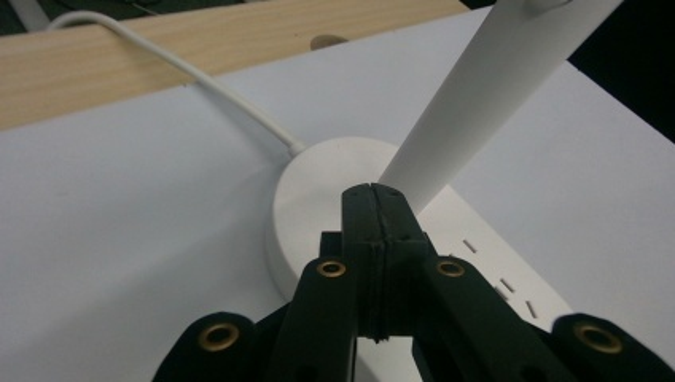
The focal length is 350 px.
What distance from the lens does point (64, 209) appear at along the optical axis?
152mm

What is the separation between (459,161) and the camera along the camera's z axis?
0.111 metres

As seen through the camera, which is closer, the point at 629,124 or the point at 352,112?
the point at 352,112

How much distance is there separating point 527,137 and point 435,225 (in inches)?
6.73

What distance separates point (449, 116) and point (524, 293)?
107 mm

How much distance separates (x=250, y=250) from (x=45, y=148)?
110 mm

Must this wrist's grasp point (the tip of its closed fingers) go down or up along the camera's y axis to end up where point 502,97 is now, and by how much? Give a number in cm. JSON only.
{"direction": "up", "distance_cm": 3.2}

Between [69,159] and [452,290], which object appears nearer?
[452,290]

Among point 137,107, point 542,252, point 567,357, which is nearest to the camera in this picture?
point 567,357

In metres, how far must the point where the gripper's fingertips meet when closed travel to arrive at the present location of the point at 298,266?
0.041

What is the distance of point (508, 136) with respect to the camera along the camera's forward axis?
0.277 m

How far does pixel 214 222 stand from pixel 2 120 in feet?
0.452

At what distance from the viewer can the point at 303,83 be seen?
24.3 cm

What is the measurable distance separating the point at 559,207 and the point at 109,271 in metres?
0.278

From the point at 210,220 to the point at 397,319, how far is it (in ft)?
0.389

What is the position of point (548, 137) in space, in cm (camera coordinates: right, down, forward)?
(18.0, -4.6, 29.3)

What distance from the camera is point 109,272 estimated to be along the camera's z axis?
0.144 meters

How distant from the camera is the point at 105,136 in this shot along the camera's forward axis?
0.583 feet

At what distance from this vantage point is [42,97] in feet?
0.667

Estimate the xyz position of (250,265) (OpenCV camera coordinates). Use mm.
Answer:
(-41, 35, 162)

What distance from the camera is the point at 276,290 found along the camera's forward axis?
6.27 inches

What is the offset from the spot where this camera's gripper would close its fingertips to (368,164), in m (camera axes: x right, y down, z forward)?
(0.006, -0.021, 0.062)

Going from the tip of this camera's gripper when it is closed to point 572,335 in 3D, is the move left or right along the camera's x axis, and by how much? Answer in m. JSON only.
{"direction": "right", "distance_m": 0.029}

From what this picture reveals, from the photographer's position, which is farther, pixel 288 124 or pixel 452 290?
pixel 288 124

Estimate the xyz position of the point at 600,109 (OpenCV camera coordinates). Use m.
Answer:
(0.267, -0.084, 0.348)

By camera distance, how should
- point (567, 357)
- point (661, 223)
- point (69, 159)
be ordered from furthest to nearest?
point (661, 223) > point (69, 159) > point (567, 357)

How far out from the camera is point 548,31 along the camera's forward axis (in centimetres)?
7.4
